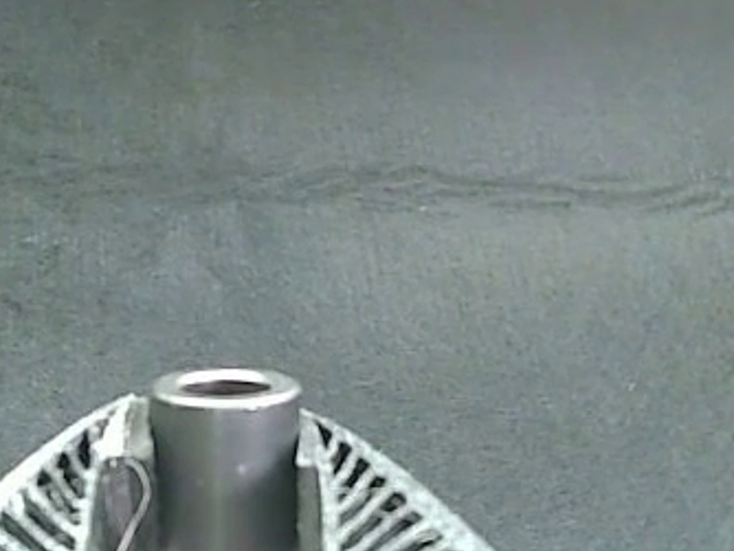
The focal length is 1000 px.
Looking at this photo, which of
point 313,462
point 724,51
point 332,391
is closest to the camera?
point 313,462

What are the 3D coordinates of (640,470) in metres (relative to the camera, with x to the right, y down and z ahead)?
(0.092, 0.066, 0.354)

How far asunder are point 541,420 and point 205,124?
0.16 metres

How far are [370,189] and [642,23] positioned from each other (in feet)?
0.56

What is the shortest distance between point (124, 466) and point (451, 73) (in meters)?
0.32

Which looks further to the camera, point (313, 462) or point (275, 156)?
point (275, 156)

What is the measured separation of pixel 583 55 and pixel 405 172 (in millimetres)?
111

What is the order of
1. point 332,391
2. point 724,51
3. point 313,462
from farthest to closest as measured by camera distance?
point 724,51
point 332,391
point 313,462

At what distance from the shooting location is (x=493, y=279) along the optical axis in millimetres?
370

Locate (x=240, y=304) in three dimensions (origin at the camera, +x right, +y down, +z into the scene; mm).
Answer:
(-42, 10, 331)

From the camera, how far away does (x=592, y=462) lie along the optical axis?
349 mm

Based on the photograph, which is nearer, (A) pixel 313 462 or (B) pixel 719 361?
(A) pixel 313 462

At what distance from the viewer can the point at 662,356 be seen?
37.9 centimetres

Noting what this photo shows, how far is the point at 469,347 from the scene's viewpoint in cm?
35.4

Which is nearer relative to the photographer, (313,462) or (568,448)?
(313,462)

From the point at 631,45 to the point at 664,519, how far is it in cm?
20.9

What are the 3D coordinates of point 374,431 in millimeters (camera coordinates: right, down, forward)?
(2, 51, 326)

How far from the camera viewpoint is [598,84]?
1.423 ft

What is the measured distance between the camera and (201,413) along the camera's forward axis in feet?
0.40

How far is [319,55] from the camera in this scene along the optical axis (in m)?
0.39

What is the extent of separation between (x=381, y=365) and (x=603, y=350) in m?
0.09

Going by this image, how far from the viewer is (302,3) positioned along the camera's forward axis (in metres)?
0.40

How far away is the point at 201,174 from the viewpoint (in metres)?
0.35
